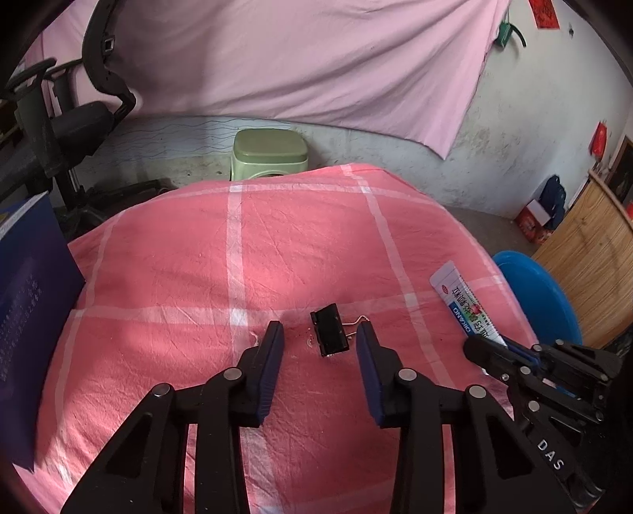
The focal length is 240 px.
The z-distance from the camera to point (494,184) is 1.192 metres.
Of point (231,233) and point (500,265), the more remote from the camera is point (500,265).
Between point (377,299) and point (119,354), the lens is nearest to point (119,354).
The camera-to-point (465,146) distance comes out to 0.956 metres.
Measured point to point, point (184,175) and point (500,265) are 1.064 metres apart.
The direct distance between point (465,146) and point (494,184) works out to 0.462 metres.
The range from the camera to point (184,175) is 0.846 metres.
